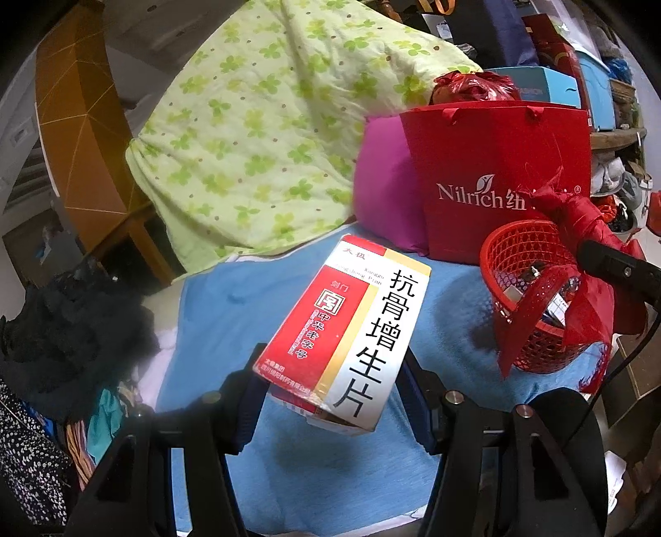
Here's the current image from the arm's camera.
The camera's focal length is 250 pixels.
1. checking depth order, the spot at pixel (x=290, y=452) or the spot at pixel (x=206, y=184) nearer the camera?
The spot at pixel (x=290, y=452) is closest.
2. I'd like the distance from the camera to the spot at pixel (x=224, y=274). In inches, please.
The depth is 31.2 inches.
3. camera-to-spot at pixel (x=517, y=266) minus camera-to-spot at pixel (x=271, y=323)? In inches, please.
Looks like -9.5 inches.
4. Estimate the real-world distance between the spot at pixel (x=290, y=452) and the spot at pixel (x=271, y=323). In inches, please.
Looks like 12.9 inches.
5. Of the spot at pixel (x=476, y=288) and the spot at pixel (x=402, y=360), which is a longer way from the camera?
The spot at pixel (x=476, y=288) sits farther back.
